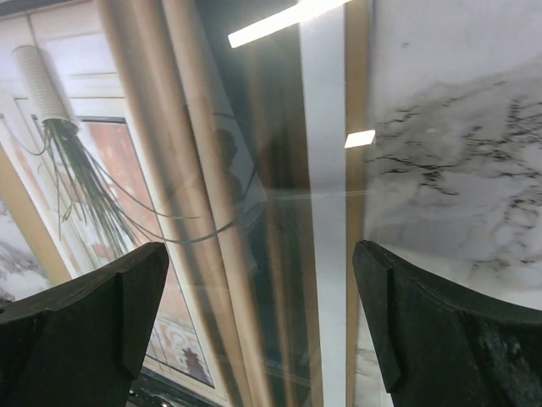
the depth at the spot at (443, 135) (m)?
It's 0.121 m away.

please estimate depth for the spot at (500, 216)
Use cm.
Around 12.5 cm.

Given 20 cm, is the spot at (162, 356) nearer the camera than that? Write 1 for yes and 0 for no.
0

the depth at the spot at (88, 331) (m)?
Maybe 0.086 m.

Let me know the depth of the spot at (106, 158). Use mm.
About 224 mm from the camera.

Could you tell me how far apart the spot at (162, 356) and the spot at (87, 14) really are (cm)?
Estimated: 31.3 cm.

